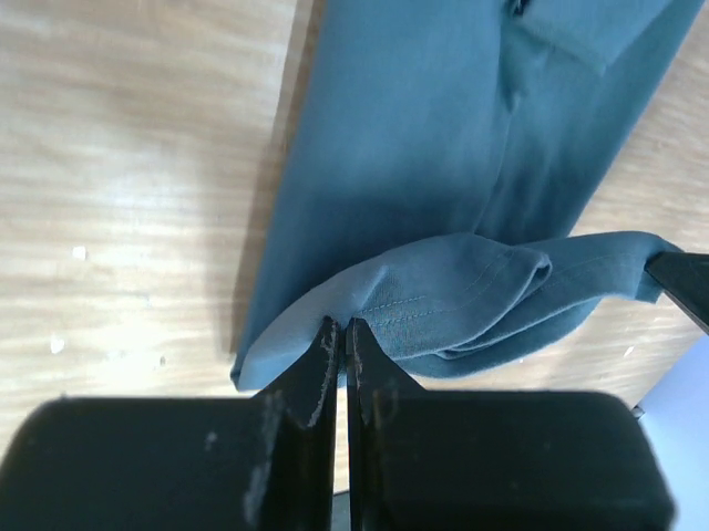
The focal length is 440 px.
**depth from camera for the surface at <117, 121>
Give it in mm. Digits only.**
158

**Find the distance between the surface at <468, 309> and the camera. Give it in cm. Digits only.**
17.4

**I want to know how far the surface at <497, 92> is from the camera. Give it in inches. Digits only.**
8.2

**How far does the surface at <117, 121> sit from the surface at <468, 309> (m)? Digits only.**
0.150

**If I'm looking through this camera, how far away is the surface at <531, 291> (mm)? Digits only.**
185

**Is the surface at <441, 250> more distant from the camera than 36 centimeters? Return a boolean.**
false

